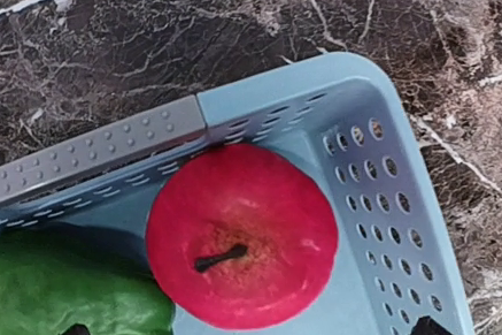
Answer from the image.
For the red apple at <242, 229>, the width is 2.7 inches.
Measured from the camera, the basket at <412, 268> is 5.7 inches away.
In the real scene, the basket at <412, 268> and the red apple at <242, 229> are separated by 2.9 inches, point to point.
